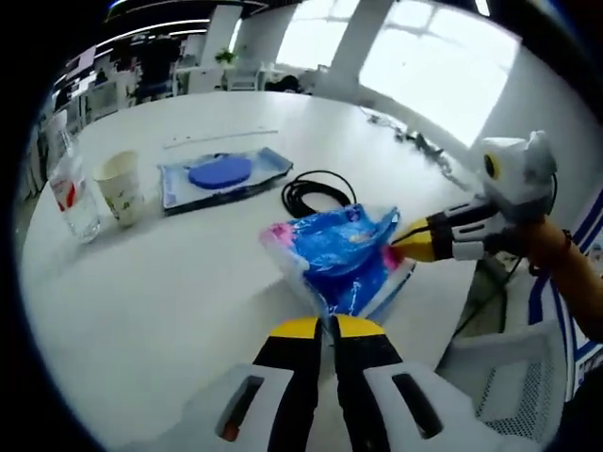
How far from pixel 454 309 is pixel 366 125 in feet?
2.832

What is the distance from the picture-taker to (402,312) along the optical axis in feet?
0.729

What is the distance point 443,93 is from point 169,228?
8.297 ft

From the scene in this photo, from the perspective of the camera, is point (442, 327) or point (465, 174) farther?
point (465, 174)

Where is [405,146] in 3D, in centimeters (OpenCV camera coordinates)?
(39.7, -40.2, 82.6)

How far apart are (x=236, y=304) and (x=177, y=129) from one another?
18.60 inches

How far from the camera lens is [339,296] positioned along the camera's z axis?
0.135 metres

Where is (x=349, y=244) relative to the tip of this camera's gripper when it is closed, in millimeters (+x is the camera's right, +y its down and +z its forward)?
(25, -40, 40)

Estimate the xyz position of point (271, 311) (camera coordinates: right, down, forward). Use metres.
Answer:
(-0.048, 0.077, 0.178)

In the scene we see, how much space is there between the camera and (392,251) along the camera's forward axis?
7.78 inches

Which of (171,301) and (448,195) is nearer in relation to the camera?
(171,301)

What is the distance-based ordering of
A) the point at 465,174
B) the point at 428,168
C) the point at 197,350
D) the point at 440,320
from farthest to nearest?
1. the point at 465,174
2. the point at 428,168
3. the point at 440,320
4. the point at 197,350

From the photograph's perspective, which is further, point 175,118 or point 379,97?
point 379,97

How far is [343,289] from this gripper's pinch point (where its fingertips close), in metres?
0.025

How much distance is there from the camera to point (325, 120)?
69.0 cm

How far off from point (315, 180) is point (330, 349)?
0.280 m

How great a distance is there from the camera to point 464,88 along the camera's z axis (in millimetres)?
1285

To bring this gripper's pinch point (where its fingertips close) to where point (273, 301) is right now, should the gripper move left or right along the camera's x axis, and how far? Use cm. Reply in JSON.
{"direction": "left", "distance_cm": 4.5}

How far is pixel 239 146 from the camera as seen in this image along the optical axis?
368 millimetres

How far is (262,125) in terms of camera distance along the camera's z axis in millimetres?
479

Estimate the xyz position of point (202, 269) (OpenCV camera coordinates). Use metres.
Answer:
(-0.125, 0.040, 0.179)

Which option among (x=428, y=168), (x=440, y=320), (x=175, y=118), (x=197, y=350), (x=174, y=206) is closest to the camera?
(x=197, y=350)

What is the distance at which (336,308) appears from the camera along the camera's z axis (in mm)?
129

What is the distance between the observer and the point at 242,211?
0.826ft

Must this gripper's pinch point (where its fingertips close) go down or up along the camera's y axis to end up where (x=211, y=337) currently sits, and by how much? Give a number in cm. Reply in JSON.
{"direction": "down", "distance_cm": 4.4}

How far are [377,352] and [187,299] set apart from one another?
6.86 inches

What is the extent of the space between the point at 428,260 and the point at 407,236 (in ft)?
0.113
